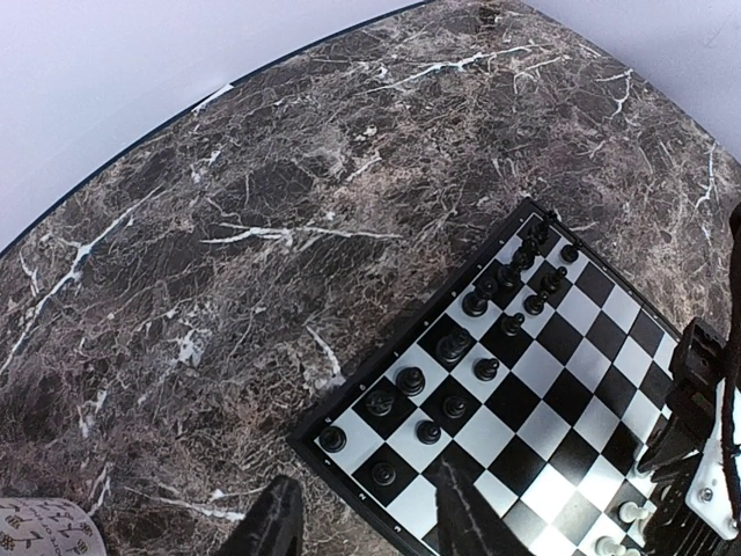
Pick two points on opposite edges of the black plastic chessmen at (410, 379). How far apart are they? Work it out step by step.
Actual size: about 1.9 cm
Opposite edges: (410, 367), (410, 396)
Apparent size = 396 - 367 = 29 px
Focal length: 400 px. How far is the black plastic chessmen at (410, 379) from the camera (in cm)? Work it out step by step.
Distance from the camera = focal length * actual size / apparent size = 400 * 1.9 / 29 = 26.2 cm
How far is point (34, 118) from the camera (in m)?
0.29
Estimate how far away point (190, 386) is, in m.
0.27
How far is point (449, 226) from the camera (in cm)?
33.2
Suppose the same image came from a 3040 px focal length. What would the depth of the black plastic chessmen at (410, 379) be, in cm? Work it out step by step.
Distance from the camera = focal length * actual size / apparent size = 3040 * 1.9 / 29 = 199.2 cm
